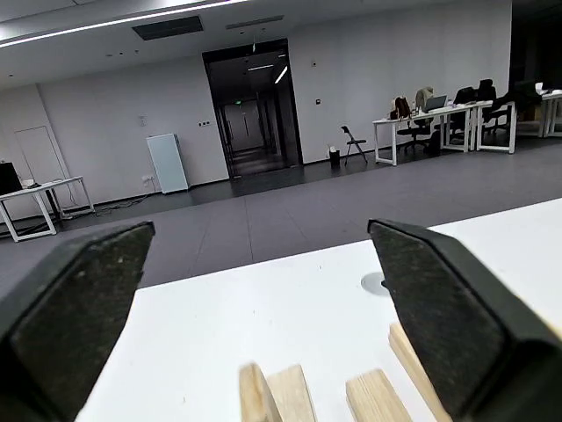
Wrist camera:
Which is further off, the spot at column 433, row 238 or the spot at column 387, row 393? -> I think the spot at column 387, row 393.
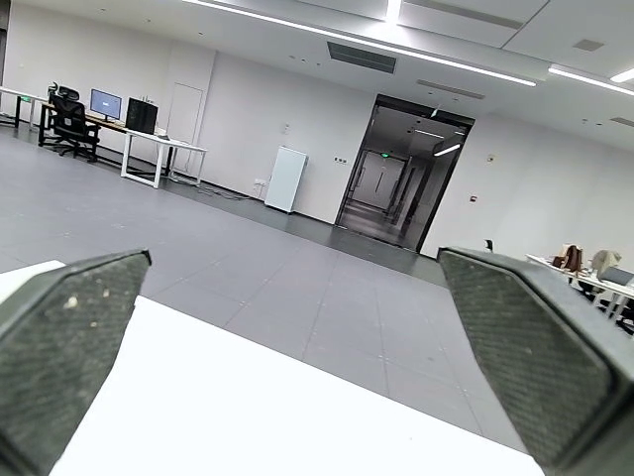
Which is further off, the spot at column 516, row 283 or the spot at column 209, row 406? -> I think the spot at column 209, row 406.
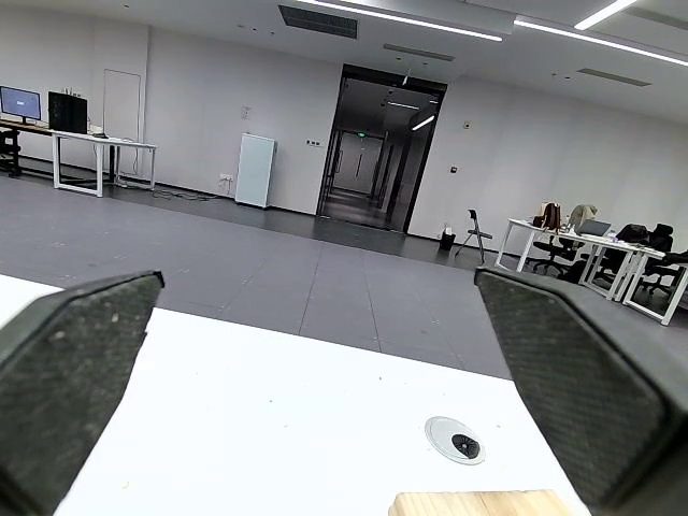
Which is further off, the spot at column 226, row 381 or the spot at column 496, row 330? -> I think the spot at column 226, row 381.
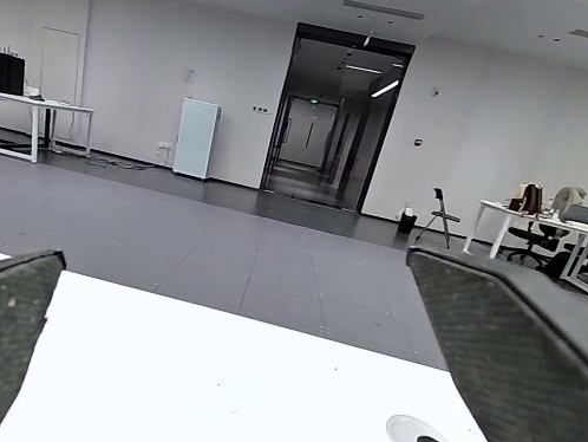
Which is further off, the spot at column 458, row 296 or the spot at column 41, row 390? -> I think the spot at column 41, row 390.
